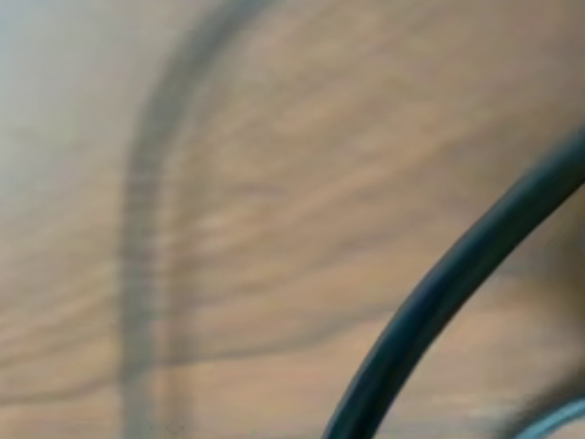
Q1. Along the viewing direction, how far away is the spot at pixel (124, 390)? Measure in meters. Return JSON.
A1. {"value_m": 0.225}

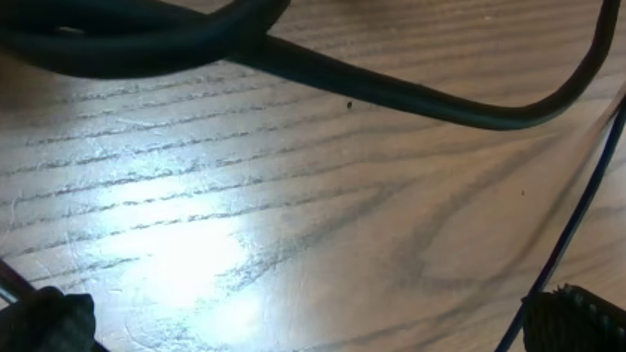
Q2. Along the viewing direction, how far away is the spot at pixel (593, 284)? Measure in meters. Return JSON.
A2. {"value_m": 0.274}

